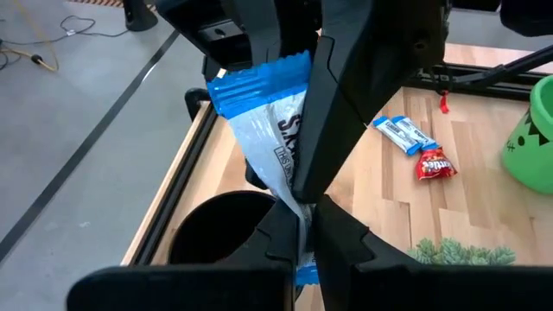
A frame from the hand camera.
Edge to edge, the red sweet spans 0.06 m.
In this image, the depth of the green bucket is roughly 0.40 m.
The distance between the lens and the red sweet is 0.45 m.
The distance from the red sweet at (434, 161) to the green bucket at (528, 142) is 0.12 m.
